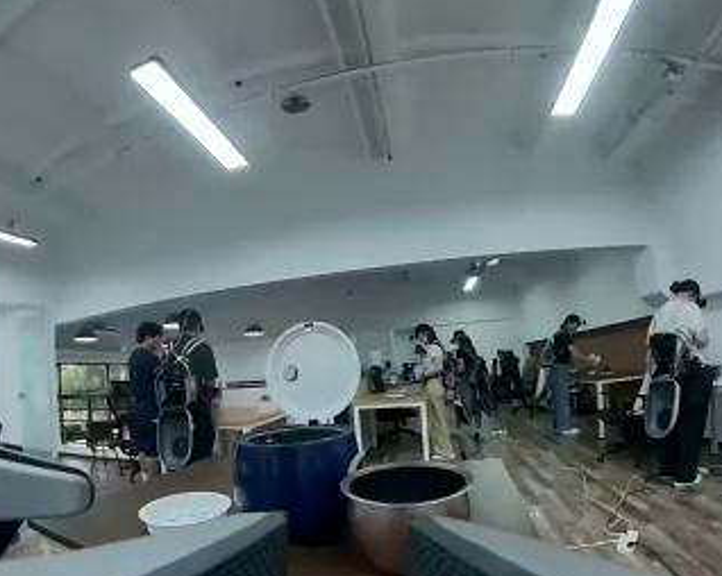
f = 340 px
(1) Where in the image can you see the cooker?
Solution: (296, 475)
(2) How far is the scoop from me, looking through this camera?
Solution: not in this picture
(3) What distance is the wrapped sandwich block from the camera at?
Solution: not in frame
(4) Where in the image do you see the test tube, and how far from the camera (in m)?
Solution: not visible
